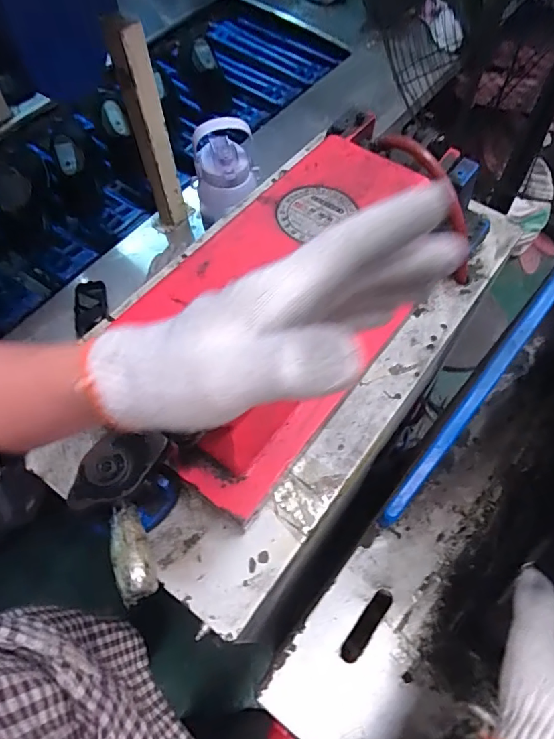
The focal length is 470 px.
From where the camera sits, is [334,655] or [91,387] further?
[334,655]

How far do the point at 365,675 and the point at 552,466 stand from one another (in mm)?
319

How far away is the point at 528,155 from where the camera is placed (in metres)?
1.231

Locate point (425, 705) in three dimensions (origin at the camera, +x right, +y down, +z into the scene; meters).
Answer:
(0.142, 0.323, 0.415)

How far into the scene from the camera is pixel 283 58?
126.3 centimetres

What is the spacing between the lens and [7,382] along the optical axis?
25.0cm

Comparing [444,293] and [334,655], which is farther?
[444,293]

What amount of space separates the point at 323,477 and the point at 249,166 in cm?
55.4

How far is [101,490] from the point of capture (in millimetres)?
466

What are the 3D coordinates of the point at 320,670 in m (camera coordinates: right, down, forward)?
(0.043, 0.299, 0.438)

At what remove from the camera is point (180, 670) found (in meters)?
1.145

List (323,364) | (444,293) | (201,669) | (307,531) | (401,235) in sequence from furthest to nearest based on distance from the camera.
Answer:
1. (201,669)
2. (444,293)
3. (307,531)
4. (401,235)
5. (323,364)

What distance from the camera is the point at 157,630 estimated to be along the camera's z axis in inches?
46.57

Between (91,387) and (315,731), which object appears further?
(315,731)

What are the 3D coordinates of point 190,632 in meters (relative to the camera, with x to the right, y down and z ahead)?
(-0.226, 0.698, 1.192)

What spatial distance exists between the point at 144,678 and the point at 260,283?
0.626m

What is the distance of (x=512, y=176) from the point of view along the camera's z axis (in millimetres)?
1288

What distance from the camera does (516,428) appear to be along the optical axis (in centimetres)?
56.6

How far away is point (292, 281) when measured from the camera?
0.673ft

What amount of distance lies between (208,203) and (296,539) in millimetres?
601

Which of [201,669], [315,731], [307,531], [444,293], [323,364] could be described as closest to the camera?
[323,364]

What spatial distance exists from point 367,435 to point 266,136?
0.848 metres

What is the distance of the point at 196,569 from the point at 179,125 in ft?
3.359
